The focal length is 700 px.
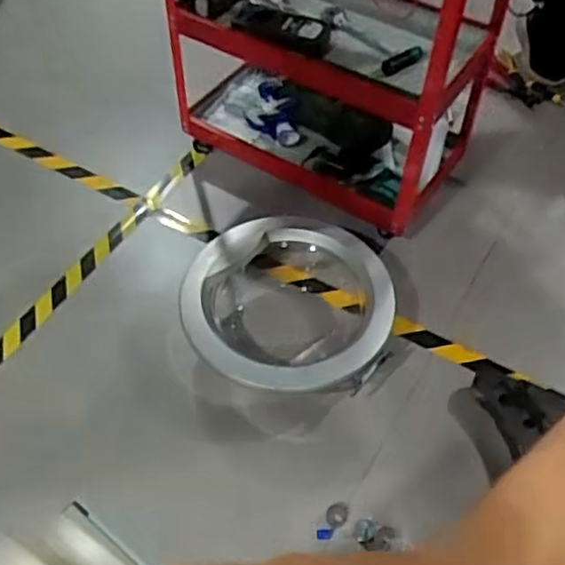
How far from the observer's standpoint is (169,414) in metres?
1.372

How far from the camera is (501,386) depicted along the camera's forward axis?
136.5cm

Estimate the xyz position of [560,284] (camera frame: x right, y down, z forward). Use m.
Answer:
(0.636, 0.005, 1.592)

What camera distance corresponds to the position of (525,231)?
1.650 m

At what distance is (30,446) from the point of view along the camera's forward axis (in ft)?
4.355

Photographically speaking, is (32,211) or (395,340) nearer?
(395,340)

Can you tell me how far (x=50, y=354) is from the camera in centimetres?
151.1

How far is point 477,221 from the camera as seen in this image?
165.5 centimetres

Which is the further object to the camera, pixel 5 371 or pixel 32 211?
pixel 32 211

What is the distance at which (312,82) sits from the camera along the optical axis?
4.900ft

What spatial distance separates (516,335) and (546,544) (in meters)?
1.328

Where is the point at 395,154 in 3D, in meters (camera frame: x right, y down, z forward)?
(0.277, -0.313, 1.715)

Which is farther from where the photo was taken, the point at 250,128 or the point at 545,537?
the point at 250,128

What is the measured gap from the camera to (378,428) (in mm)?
1415

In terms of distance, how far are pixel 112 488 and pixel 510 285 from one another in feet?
3.169

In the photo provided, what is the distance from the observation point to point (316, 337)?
152.3 centimetres

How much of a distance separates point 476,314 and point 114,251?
857mm

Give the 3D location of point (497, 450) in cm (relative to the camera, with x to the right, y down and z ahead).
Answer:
(39.3, 30.7, 126.0)

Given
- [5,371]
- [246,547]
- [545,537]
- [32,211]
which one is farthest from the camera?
[32,211]

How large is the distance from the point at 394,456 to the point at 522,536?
1.167m

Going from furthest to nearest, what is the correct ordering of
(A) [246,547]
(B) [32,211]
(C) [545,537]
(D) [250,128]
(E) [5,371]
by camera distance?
1. (D) [250,128]
2. (B) [32,211]
3. (E) [5,371]
4. (A) [246,547]
5. (C) [545,537]

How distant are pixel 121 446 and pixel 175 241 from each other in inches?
22.02

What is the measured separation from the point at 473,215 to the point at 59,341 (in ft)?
3.269
